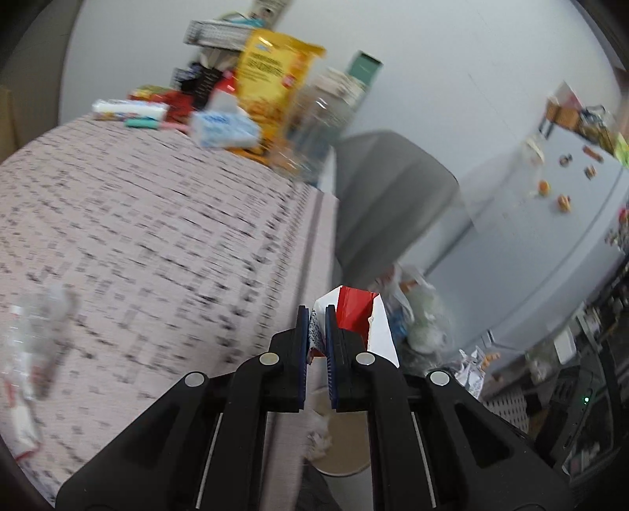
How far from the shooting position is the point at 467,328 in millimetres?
803

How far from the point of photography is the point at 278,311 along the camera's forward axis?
24.2 cm

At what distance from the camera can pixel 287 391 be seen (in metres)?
0.065

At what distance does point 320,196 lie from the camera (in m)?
0.461

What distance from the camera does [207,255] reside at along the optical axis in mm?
249

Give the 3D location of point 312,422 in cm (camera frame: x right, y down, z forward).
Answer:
(-0.2, 15.0, 17.4)

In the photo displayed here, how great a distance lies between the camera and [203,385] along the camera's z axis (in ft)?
0.192

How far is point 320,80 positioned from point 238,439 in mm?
468

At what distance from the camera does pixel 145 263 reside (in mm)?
202

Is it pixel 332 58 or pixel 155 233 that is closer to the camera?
pixel 155 233

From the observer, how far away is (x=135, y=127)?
1.184 feet

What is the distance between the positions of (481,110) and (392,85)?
0.383 metres

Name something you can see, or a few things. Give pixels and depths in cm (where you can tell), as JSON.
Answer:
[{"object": "clear crumpled plastic wrapper", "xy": [35, 334]}, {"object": "torn red-and-white wrapper", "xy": [354, 315]}, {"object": "yellow snack bag", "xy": [271, 79], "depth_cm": 48.7}]

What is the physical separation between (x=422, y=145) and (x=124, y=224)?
0.948 meters

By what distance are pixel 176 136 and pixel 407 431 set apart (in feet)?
1.790

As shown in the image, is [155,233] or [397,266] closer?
[155,233]

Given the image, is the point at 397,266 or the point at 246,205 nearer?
the point at 246,205

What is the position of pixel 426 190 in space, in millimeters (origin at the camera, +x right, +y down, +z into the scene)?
(308, -169, 599)
